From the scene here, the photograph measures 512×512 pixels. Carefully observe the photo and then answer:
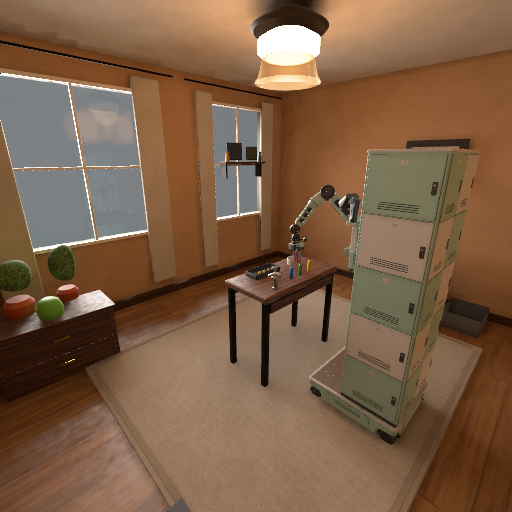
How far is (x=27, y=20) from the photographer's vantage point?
82.34 inches

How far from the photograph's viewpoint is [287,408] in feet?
6.71

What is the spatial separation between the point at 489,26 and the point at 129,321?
13.240 ft

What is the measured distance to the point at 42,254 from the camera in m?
2.79

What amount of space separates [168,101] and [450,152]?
118.98 inches

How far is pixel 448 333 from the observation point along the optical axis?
2.96m

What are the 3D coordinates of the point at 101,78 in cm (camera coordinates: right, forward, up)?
(-147.3, 279.5, 169.3)

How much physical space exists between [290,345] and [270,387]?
565mm

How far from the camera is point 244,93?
3.98m

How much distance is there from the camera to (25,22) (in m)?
2.12

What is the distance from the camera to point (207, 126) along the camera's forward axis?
362.5 centimetres

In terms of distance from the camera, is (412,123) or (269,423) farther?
(412,123)

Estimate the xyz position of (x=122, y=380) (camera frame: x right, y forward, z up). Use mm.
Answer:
(-1046, 2296, -975)

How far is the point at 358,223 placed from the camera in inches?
65.42

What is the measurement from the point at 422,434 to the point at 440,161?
65.60 inches

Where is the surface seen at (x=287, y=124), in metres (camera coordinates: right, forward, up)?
(0.484, 4.509, 2.023)

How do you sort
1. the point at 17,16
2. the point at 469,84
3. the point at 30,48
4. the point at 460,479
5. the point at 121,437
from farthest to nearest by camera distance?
the point at 469,84
the point at 30,48
the point at 17,16
the point at 121,437
the point at 460,479

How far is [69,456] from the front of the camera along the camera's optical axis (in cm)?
173.5

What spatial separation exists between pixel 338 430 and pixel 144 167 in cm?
302.6

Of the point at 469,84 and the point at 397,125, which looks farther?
the point at 397,125

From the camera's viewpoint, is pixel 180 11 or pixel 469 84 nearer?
pixel 180 11

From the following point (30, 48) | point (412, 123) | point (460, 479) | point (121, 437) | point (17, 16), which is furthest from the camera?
point (412, 123)

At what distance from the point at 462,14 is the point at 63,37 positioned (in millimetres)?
2999
